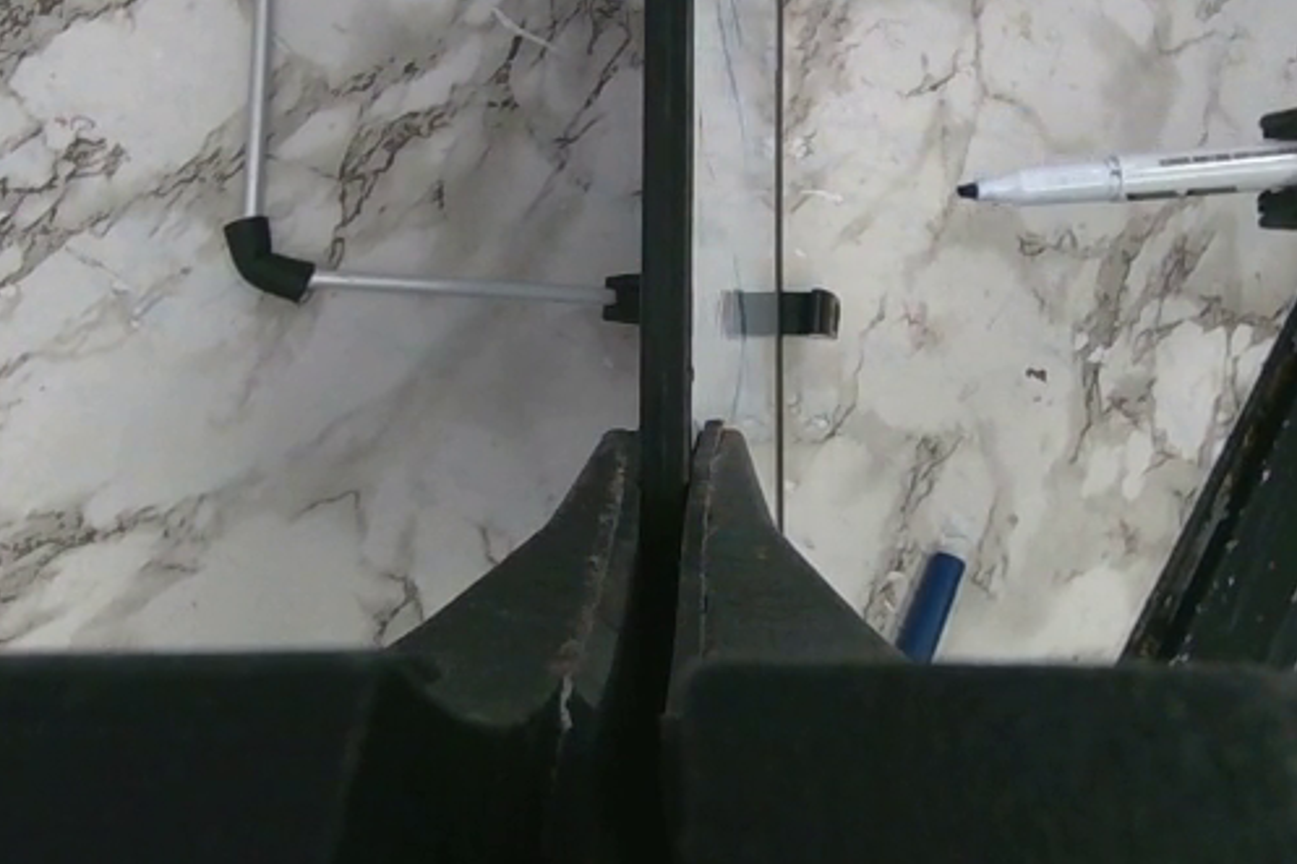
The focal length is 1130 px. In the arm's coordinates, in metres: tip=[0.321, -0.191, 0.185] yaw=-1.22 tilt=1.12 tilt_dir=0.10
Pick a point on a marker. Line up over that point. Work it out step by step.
Marker: at (1154, 170)
Where the gripper would land: (412, 493)
Offset right in the image ≈ 0.113 m
Offset up in the image ≈ 0.060 m
Image right, in the arm's axes = (cos(yaw), sin(yaw)) = (cos(-1.22), sin(-1.22)) = (0.344, -0.939)
Image up, in the arm's axes = (-sin(yaw), cos(yaw)) = (0.939, 0.344)
Move = offset right × image right + offset up × image up = 0.113 × (0.344, -0.939) + 0.060 × (0.939, 0.344) = (0.095, -0.085) m
Goal = tip + move = (0.321, -0.191) + (0.095, -0.085) = (0.416, -0.276) m
Distance to move = √(0.095² + (-0.085)²) = 0.127 m
Lined up already (within 0.02 m)? 0.127 ≥ 0.02, so no
